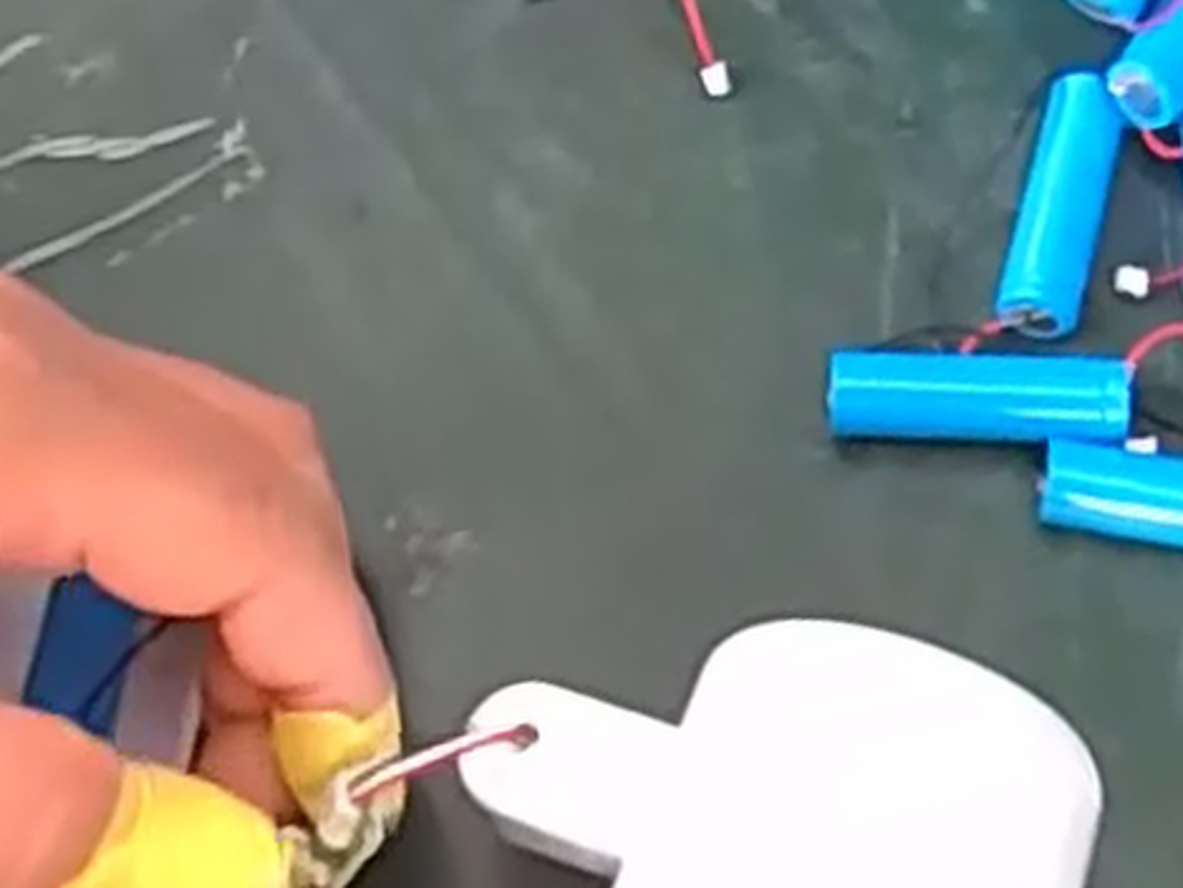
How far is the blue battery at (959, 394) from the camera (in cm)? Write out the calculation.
Edges: (823, 398), (1132, 400)
Physical span ≈ 5.2 cm
Apparent span = √((1132 − 823)² + (400 − 398)²) = 309 px
Focal length ≈ 1910 px
Depth = focal length × physical span / apparent span = 1910 × 5.2 / 309 = 32.1 cm
